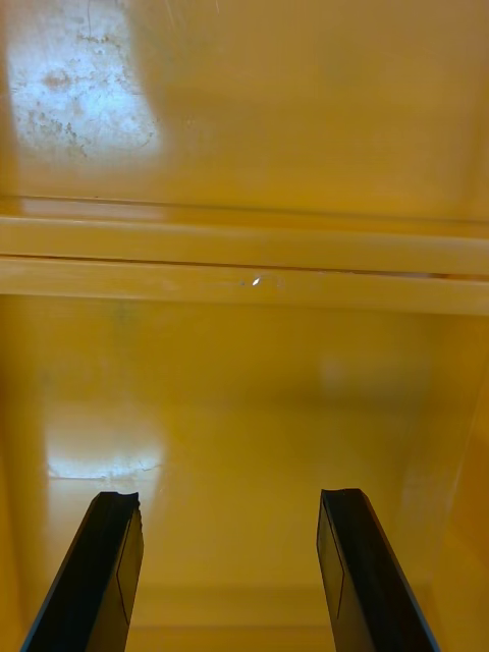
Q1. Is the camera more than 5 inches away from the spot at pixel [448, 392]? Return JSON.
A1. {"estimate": true}

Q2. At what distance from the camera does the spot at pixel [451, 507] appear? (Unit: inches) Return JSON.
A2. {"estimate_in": 10.9}

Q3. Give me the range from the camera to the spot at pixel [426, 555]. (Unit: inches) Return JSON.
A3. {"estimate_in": 11.4}

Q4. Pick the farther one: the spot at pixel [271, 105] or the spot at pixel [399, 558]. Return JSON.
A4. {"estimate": "spot at pixel [399, 558]"}

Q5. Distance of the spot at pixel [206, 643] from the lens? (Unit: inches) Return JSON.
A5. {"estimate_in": 11.6}

